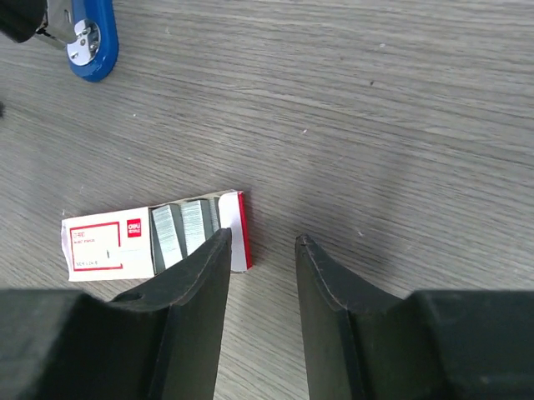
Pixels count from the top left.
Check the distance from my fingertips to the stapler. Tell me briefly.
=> Something like 17.4 cm.
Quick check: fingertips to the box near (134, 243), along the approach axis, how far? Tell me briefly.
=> Approximately 1.3 cm.
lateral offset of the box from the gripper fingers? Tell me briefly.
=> Best guess: 7.0 cm to the left.
